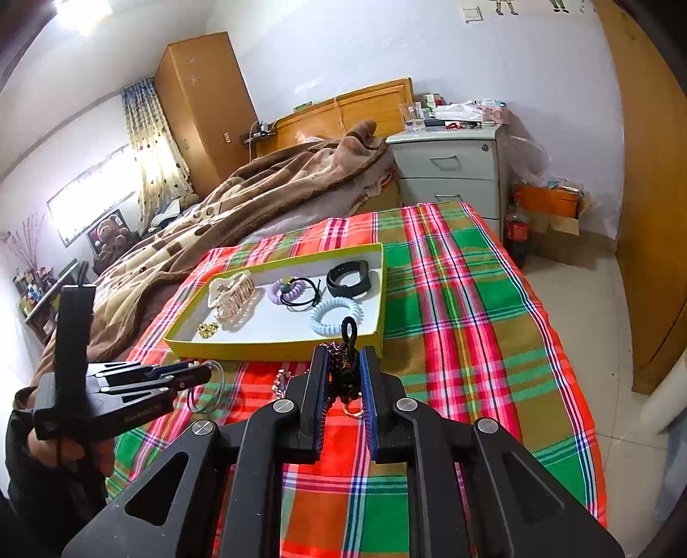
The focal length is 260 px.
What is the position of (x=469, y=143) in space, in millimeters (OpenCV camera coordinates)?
(411, -466, 687)

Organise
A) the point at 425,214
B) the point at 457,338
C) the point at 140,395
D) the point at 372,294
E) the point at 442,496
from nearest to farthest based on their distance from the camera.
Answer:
the point at 442,496 < the point at 140,395 < the point at 457,338 < the point at 372,294 < the point at 425,214

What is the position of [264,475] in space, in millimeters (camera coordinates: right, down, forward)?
(-17, 41, 46)

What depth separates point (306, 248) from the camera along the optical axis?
429 mm

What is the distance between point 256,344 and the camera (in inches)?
9.35

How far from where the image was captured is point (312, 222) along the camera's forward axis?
29.26 inches

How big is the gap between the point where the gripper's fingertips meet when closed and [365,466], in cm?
9.2

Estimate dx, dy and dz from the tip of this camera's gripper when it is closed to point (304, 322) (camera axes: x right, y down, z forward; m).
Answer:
(-0.043, 0.001, 0.163)

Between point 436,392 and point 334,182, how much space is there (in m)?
0.715

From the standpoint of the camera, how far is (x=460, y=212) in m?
0.395

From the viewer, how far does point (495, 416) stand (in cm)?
15.1

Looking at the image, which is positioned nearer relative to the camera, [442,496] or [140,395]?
[442,496]

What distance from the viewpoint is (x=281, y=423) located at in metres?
0.066

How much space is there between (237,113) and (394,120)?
145.8cm

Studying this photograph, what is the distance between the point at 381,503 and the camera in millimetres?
128

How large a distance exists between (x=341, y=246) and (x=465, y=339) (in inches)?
9.88

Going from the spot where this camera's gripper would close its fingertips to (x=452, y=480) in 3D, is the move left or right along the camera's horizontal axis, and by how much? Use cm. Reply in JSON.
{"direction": "right", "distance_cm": 2.3}

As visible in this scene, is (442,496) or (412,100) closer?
(442,496)

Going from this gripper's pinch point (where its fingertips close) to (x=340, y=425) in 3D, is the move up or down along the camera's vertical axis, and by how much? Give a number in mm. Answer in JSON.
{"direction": "down", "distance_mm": 70}

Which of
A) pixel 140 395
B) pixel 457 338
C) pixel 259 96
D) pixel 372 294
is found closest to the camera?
pixel 140 395

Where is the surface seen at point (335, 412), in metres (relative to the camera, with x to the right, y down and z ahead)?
(-0.004, 0.100, 0.197)

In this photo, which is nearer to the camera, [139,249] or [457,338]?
[457,338]

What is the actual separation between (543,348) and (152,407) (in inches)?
12.13

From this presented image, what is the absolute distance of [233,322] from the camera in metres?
0.330

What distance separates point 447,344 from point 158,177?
9.389ft

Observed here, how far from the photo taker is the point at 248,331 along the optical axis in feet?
1.001

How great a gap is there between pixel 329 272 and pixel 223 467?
0.283 metres
